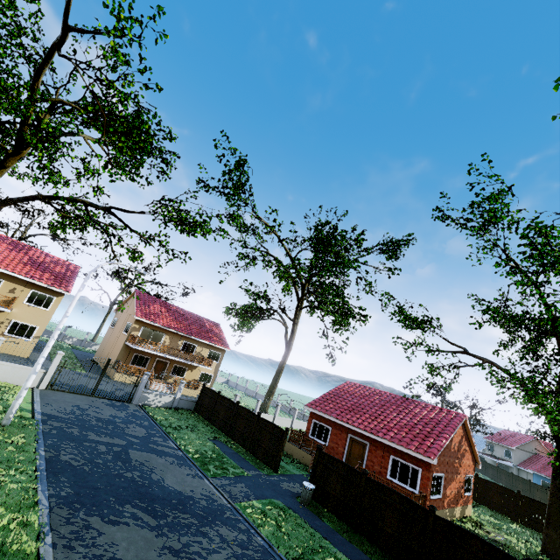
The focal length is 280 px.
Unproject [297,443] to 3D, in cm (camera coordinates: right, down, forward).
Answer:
(142, 1289, 2211)

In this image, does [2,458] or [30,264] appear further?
[30,264]

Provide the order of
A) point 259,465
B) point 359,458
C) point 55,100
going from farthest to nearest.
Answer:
point 359,458 > point 259,465 > point 55,100

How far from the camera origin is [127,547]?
8.02m

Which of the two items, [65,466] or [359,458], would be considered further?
[359,458]

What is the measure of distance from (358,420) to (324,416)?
2.85 meters

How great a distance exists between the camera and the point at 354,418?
2173 centimetres

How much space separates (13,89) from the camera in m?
25.0

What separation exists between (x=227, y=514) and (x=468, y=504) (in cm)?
2137

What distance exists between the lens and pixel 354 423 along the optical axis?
69.4ft

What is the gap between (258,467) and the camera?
17.4 metres

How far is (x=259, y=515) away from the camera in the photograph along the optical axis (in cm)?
1202

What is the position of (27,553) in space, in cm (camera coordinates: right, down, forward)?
(-602, 652, 668)

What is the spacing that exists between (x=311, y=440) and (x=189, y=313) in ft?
85.7

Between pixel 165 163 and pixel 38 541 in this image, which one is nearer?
pixel 38 541

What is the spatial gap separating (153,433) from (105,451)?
471 centimetres

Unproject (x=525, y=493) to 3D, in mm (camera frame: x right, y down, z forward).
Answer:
(37254, 32340, 42500)

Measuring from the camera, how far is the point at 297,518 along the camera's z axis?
12.6 metres

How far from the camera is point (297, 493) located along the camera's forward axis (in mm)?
15445

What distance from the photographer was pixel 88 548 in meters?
7.56

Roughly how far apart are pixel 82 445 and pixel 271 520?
9235 mm

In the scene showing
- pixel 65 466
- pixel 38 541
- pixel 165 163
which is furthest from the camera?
pixel 165 163

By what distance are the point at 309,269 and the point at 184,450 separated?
766 inches
